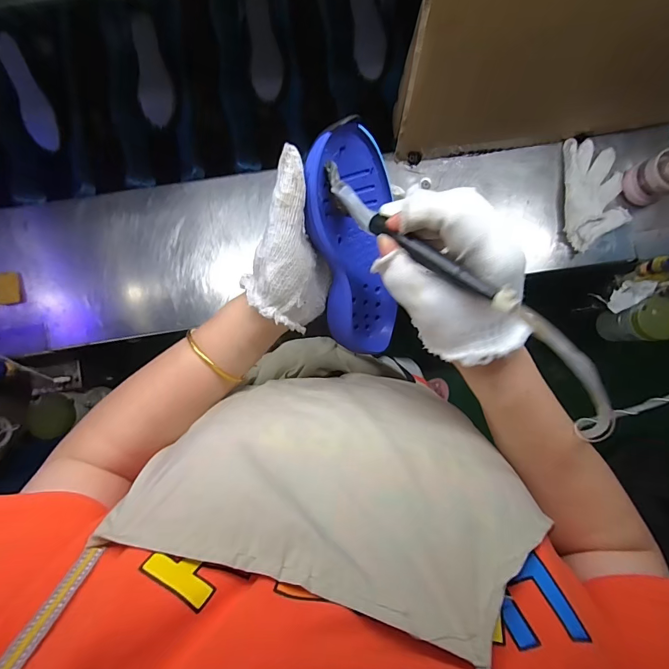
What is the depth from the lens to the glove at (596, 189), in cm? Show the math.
Edge pixels: (587, 138), (589, 247)
Real size parallel to the image plane ≈ 18.1 cm
Size in pixels = √((589 − 587)² + (247 − 138)²) = 109 px
Focal length ≈ 380 px
Distance from the camera = focal length × real size ÷ size in pixels = 380 × 18.1 ÷ 109 = 63.1 cm
